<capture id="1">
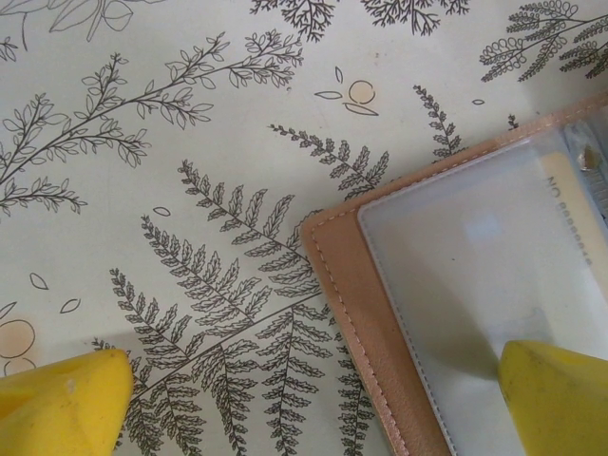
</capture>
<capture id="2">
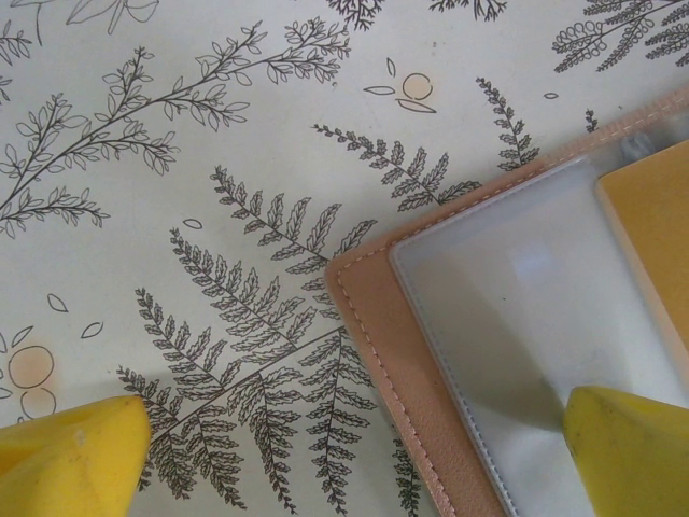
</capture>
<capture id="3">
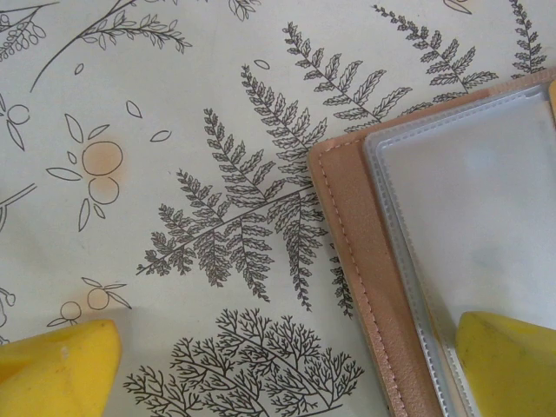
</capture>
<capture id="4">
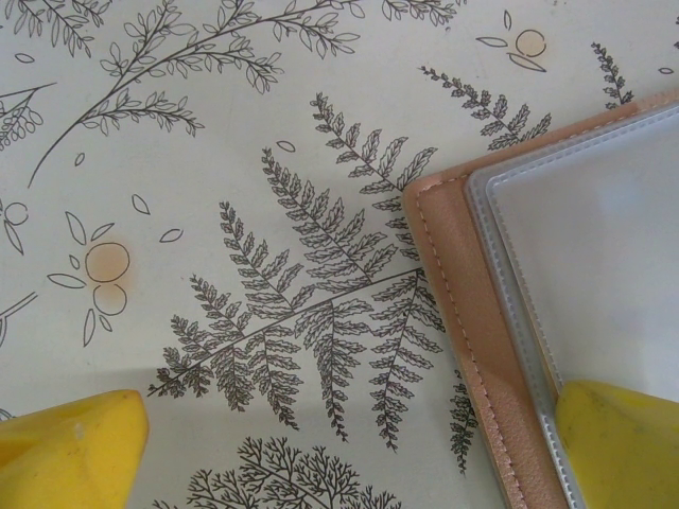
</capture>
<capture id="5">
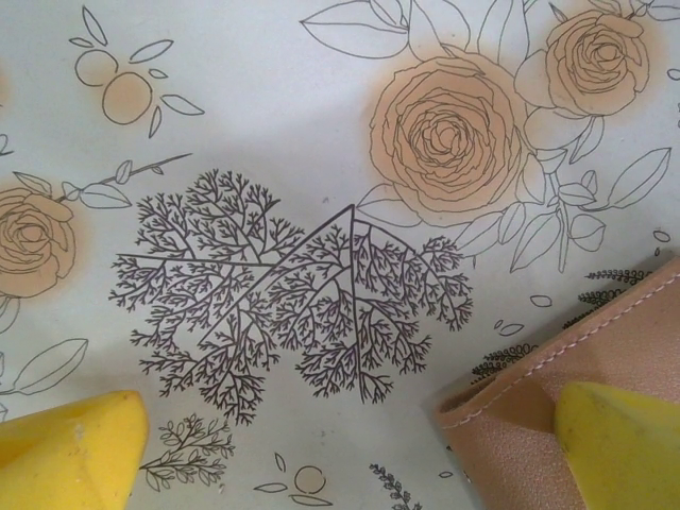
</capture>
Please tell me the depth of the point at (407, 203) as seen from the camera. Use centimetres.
10.1 cm

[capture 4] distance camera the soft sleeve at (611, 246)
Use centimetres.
9.8 cm

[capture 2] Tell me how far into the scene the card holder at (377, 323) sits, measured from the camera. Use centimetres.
10.4 cm

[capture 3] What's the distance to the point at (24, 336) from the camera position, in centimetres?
10.2 cm

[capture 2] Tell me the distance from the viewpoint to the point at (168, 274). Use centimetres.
11.0 cm

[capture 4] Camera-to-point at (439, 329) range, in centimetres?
10.5 cm

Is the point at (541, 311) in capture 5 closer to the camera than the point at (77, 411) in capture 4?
no

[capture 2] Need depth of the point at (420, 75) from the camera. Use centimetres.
10.8 cm

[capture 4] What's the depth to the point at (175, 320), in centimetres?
11.0 cm

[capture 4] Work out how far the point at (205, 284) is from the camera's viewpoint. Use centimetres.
11.0 cm

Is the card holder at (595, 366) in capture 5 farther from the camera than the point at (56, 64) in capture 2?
no

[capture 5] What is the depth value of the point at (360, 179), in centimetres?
10.0 cm

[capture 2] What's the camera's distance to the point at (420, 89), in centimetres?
10.7 cm

